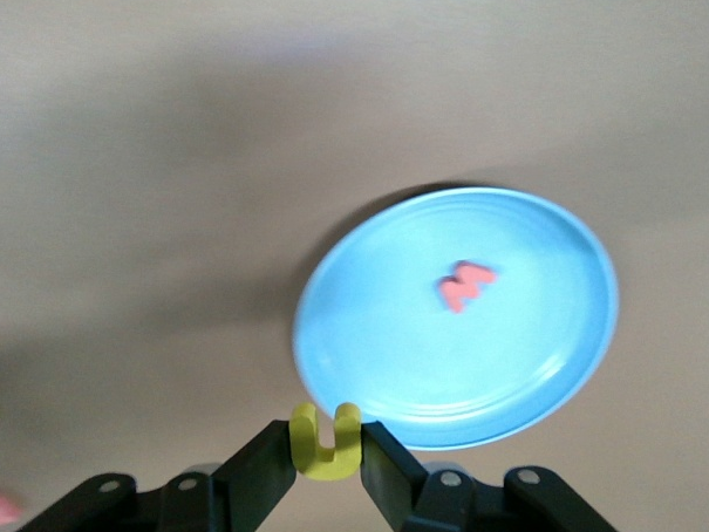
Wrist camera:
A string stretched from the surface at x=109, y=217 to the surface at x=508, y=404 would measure 289 mm.
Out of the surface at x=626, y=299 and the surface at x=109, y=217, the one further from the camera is the surface at x=626, y=299.
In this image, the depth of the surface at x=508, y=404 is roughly 325 mm.
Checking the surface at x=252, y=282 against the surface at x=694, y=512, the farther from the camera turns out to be the surface at x=694, y=512.
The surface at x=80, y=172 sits 245 mm from the camera.
